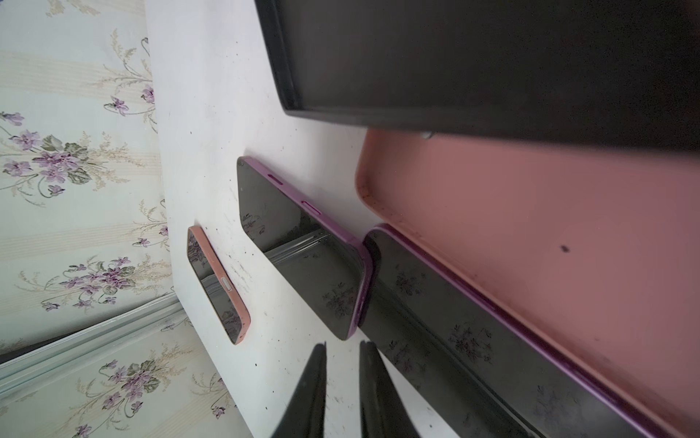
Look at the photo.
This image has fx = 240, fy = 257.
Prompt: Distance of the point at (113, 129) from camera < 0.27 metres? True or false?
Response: false

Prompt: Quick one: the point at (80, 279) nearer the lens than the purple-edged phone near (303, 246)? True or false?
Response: false

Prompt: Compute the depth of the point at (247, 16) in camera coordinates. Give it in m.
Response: 0.17 metres

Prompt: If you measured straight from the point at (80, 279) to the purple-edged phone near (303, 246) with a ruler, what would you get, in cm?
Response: 53 centimetres

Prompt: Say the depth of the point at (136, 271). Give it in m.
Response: 0.49 metres

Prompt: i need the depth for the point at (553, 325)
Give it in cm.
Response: 9 centimetres

